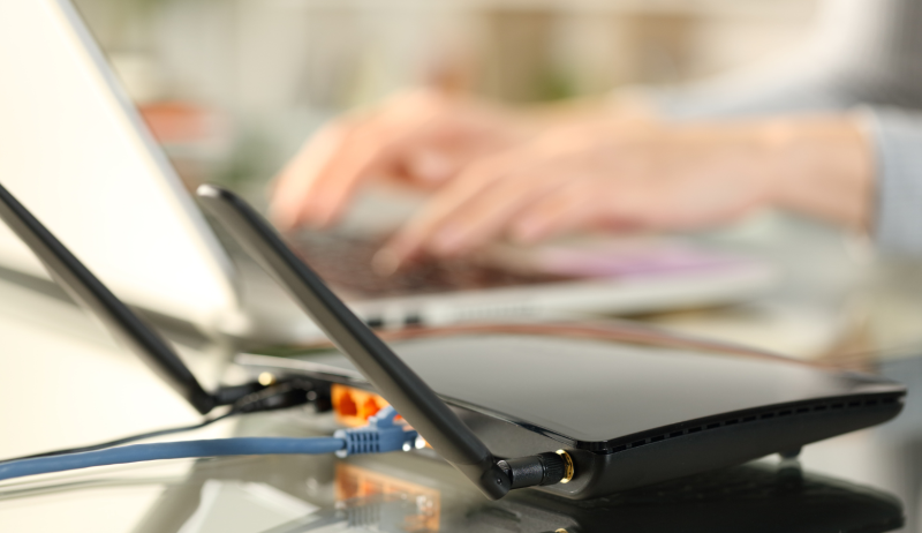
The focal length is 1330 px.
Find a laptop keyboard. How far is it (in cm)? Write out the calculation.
Position in the image: (409, 278)
Edge pixels: (289, 244), (571, 278)
Size in pixels = √((571 - 289)² + (278 - 244)²) = 284 px
Real size ≈ 17.3 cm
Distance from the camera = focal length · real size / size in pixels = 1330 · 17.3 / 284 = 81.0 cm
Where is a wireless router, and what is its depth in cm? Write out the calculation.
Position in the image: (573, 393)
Edge pixels: (204, 203), (890, 417)
Size in pixels = √((890 - 204)² + (417 - 203)²) = 719 px
Real size ≈ 24.0 cm
Distance from the camera = focal length · real size / size in pixels = 1330 · 24.0 / 719 = 44.4 cm
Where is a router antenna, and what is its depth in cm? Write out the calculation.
Position in the image: (378, 358)
Edge pixels: (198, 188), (527, 486)
Size in pixels = √((527 - 198)² + (486 - 188)²) = 444 px
Real size ≈ 13.6 cm
Distance from the camera = focal length · real size / size in pixels = 1330 · 13.6 / 444 = 40.7 cm
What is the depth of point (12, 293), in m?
0.682
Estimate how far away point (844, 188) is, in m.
1.028
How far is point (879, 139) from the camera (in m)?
1.018
